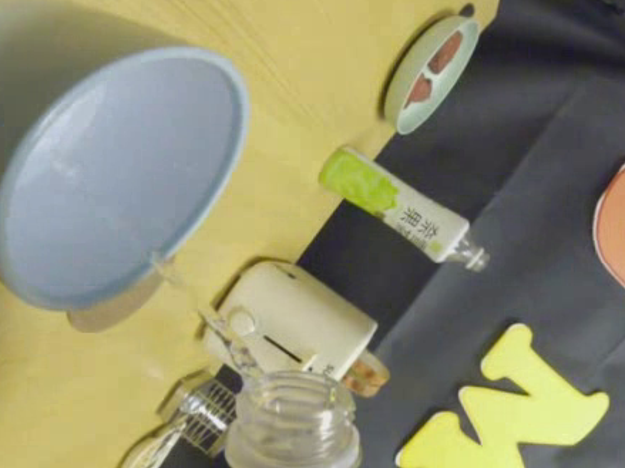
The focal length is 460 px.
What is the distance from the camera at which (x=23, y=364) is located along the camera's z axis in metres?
0.231

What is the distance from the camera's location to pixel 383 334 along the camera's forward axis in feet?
2.290

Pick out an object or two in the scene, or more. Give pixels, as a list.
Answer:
- pale blue handled cup (77, 167)
- round coaster (430, 70)

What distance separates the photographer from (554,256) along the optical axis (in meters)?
0.664

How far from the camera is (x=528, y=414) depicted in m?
0.652

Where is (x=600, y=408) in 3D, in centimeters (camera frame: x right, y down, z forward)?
(51.4, 30.8, 63.1)

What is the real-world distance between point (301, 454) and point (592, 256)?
72.7 centimetres

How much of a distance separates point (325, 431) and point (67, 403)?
0.988 feet

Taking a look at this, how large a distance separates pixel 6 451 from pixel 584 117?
2.967 feet

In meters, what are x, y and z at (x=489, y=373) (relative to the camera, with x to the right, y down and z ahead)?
(0.289, 0.242, 0.668)

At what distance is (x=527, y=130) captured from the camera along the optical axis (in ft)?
2.216

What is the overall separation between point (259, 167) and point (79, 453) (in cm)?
36.6

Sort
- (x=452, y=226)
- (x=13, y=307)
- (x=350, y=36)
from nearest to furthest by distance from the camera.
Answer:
(x=13, y=307), (x=350, y=36), (x=452, y=226)

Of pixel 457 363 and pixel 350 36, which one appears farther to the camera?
pixel 457 363

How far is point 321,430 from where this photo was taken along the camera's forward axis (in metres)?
0.096

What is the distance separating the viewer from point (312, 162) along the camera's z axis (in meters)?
0.487

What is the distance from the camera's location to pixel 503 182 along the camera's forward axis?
2.233ft

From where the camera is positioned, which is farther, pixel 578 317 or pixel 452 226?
pixel 578 317
